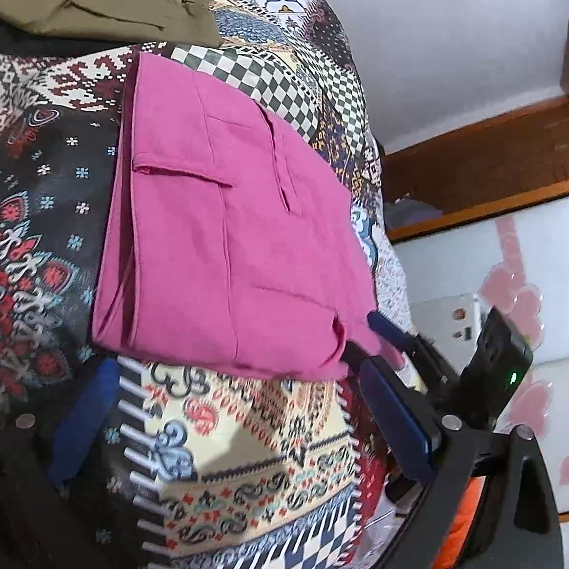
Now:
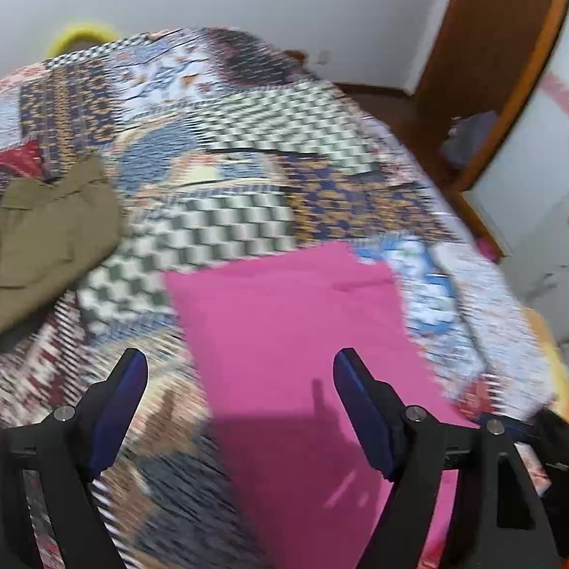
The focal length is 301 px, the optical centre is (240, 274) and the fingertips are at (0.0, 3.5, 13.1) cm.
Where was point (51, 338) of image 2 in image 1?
[123, 55]
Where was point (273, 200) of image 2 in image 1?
[314, 111]
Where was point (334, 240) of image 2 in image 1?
[328, 167]
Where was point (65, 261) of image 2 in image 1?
[157, 27]
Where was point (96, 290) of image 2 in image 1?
[190, 54]
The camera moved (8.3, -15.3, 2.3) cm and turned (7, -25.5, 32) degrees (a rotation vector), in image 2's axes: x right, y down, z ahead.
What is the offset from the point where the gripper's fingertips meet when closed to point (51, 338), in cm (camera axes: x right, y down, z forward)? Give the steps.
Same point in image 1: (123, 55)
Lens distortion: too large to triangulate
Estimated depth ~ 21.3 cm
Right of the camera ~ -16.0 cm
Down from the camera ~ 5.4 cm
Offset = (right, down, depth) - fingertips = (-16.0, 5.4, 21.3) - (0.0, 3.5, 13.1) = (-16.0, 1.9, 8.2) cm
Between the fingers? no
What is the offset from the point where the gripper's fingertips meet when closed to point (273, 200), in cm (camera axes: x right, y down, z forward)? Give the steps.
Same point in image 1: (314, 111)
Lens distortion: too large to triangulate
Estimated depth ~ 28.3 cm
Right of the camera ~ 3.1 cm
Down from the camera ~ -7.2 cm
Offset = (right, down, depth) - fingertips = (3.1, -7.2, 28.3) - (0.0, 3.5, 13.1) = (3.1, -10.7, 15.2) cm
Between the fingers? no
